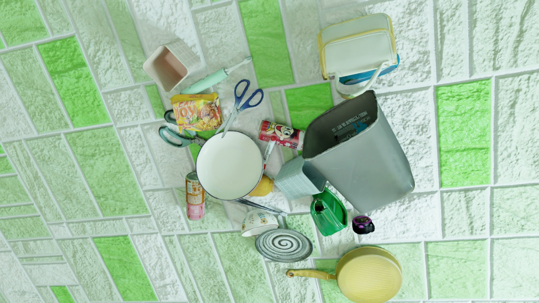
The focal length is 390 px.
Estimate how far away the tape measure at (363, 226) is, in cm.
108.3
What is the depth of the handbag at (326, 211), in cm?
104.2
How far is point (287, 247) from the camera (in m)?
1.164
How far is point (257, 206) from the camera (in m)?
1.109
